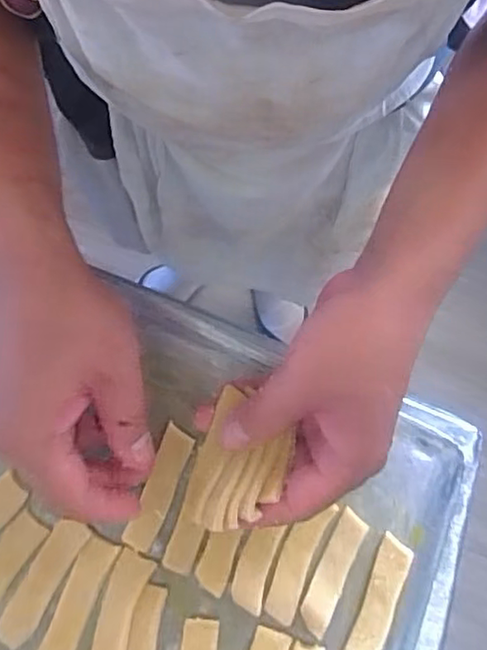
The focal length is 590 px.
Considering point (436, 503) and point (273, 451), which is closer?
point (273, 451)

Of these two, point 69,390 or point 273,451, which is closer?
point 69,390

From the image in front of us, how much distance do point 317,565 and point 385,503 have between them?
49 millimetres

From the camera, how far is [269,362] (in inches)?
14.26

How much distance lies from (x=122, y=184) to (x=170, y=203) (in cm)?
4.8

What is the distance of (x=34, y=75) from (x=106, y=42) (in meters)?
0.07

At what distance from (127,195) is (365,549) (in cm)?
37.5

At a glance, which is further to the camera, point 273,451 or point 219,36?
point 273,451

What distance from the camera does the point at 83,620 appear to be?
0.34m

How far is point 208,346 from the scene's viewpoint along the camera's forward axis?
366mm

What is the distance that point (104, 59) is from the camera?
272 mm

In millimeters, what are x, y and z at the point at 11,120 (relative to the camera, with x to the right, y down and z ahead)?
(-116, -104, 287)

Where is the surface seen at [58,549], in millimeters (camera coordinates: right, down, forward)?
(-94, 109, 347)

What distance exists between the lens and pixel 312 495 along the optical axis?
29.3 cm

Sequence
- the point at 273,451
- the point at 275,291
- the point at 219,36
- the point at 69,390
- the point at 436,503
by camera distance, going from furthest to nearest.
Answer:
1. the point at 275,291
2. the point at 436,503
3. the point at 273,451
4. the point at 69,390
5. the point at 219,36

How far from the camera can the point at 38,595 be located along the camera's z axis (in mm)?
344

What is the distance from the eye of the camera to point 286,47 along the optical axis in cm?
24.5

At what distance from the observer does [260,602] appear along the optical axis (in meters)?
0.34

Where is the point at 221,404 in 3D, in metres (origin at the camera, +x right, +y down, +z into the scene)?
(-0.010, 0.036, 0.319)

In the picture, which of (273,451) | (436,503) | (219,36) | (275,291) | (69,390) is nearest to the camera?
(219,36)

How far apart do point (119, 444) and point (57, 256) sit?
0.10m

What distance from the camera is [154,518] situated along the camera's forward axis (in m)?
0.35

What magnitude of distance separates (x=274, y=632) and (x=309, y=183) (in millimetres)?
307
